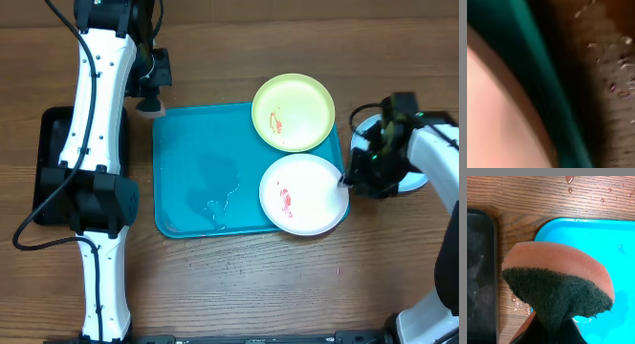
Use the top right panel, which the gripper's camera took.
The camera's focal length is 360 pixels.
What is the depth value of the spot at (566, 90)?
Somewhere near 5.1 inches.

The spot at (634, 66) — depth?
4.6 inches.

From where this photo was taken, how far away is the spot at (558, 20)?
It's 4.5 inches away.

If you measured straight from the spot at (566, 90) to the spot at (543, 69) with a ruler, what would you get?
About 0.5 inches.

